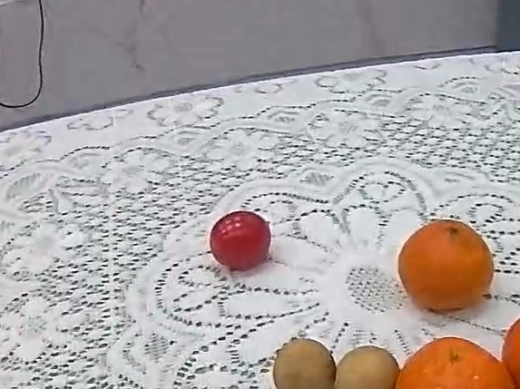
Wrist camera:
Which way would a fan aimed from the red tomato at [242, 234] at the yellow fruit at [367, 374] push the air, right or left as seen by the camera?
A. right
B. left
A
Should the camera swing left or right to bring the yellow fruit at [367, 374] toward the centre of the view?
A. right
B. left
A
